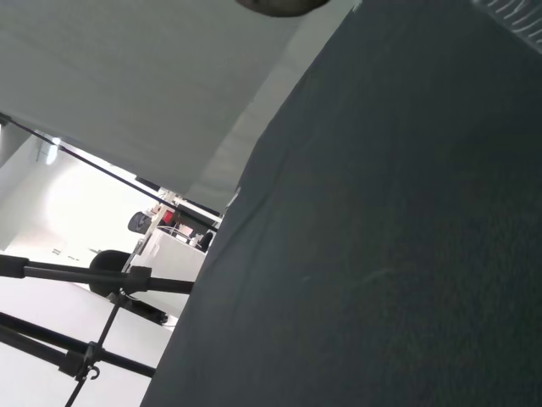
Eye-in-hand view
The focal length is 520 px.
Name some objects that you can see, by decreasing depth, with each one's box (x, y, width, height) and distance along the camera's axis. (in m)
- black office chair: [89, 250, 79, 76]; 2.939 m
- white desk: [131, 230, 74, 87]; 2.564 m
- white desk: [0, 278, 171, 129]; 2.333 m
- grey backdrop cloth: [0, 0, 302, 194]; 1.850 m
- black tripod: [0, 255, 193, 152]; 0.820 m
- grey backdrop cloth: [142, 0, 400, 407]; 0.253 m

